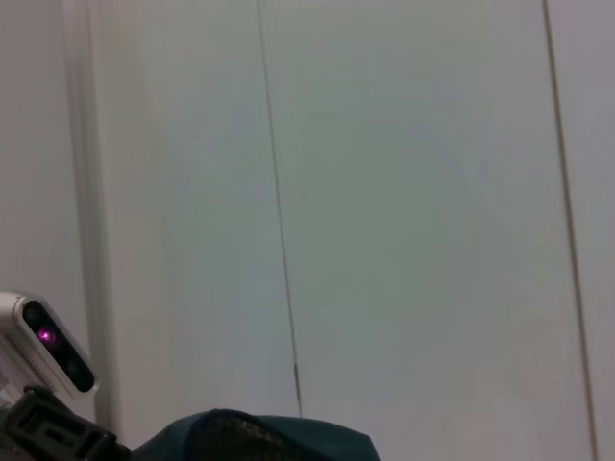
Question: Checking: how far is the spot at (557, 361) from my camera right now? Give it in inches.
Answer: approximately 17.0 in

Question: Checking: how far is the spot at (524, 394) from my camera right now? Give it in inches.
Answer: approximately 18.0 in

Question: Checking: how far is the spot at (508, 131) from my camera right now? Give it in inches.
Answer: approximately 17.6 in

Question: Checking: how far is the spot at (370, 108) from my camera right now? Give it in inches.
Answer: approximately 22.4 in

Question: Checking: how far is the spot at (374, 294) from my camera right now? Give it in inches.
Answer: approximately 22.9 in

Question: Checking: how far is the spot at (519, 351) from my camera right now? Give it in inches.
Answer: approximately 18.0 in

